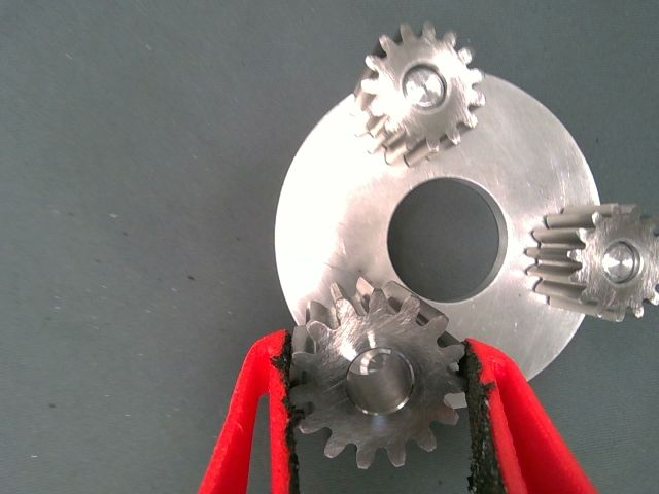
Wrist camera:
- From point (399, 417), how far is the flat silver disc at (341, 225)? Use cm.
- Estimated: 7.8 centimetres.
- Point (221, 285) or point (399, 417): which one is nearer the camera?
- Should be point (399, 417).
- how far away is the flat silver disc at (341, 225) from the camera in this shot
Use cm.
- Depth: 15.2 centimetres.
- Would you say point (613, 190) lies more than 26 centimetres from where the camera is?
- No
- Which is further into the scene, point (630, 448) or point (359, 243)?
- My answer is point (630, 448).
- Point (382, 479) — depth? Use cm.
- Its depth is about 16.5 centimetres.
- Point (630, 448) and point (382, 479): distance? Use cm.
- Just about 11.5 centimetres.
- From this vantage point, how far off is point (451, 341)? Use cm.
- The camera is 9.5 centimetres from point (451, 341).
